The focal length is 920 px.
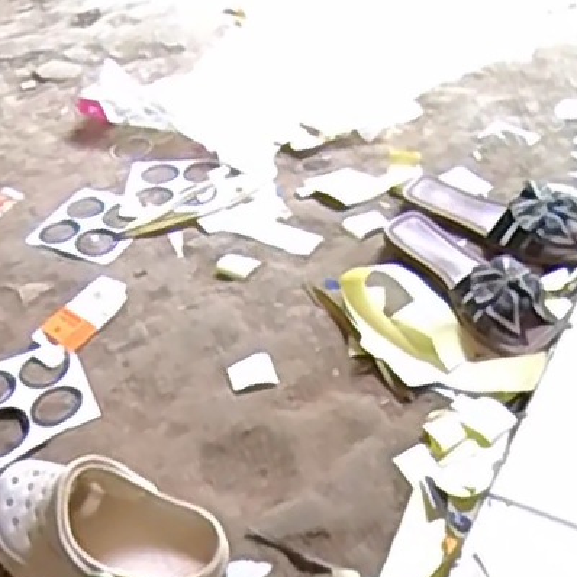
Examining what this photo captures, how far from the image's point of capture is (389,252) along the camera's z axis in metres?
1.113

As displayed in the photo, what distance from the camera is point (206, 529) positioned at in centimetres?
82.4

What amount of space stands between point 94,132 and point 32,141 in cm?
9.6

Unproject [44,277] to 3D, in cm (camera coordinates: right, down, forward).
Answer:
(-31.0, -1.4, 117.1)

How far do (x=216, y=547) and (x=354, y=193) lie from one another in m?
0.577

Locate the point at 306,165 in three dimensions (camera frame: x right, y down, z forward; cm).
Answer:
(2.6, -17.4, 129.8)

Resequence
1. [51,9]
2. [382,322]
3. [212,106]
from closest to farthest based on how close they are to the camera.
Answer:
[382,322]
[212,106]
[51,9]

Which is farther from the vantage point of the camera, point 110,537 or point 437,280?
point 437,280

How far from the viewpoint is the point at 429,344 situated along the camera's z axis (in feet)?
3.346

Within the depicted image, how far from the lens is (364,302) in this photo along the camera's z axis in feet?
3.481

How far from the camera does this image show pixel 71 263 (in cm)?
119.4

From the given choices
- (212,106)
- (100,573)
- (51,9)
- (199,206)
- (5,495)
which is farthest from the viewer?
(51,9)

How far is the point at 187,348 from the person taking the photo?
3.400 feet

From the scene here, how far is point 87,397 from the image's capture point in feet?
3.366

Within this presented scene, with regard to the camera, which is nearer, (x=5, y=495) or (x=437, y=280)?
(x=5, y=495)

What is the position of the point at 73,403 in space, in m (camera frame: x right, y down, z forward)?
(-0.235, 0.124, 1.020)

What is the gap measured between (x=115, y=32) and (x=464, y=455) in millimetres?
1105

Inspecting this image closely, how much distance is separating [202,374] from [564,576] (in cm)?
44.7

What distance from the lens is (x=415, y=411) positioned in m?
0.952

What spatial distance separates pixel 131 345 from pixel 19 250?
9.60 inches

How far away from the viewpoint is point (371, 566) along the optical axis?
32.43 inches

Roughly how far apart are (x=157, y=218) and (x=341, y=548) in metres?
0.561

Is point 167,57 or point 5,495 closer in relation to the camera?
point 5,495
